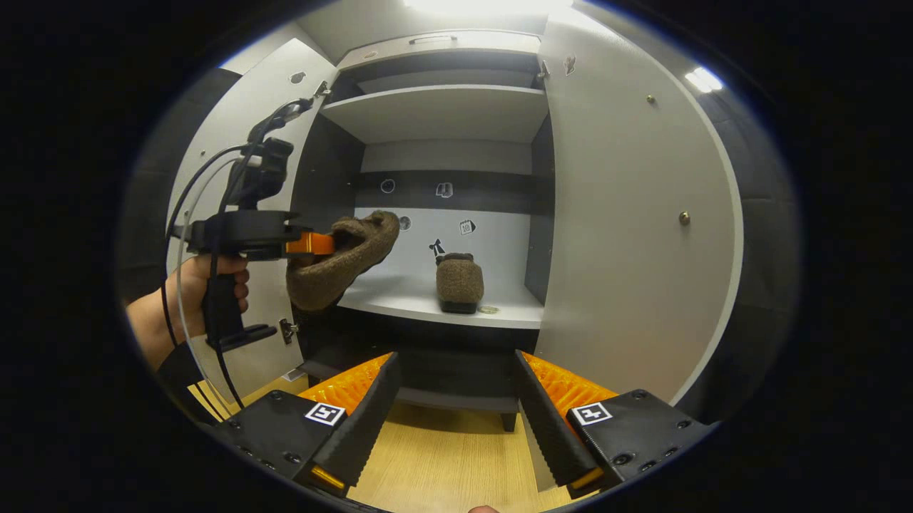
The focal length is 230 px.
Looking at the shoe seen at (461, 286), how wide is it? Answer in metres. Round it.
It measures about 0.07m.
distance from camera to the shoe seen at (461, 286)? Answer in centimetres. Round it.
Around 33cm.
